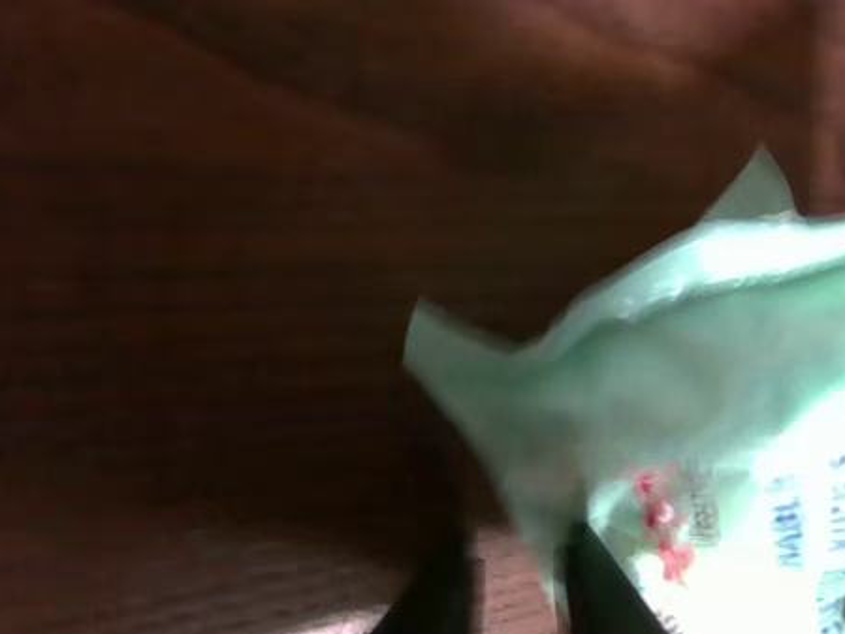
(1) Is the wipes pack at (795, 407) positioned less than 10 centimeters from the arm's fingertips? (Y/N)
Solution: Y
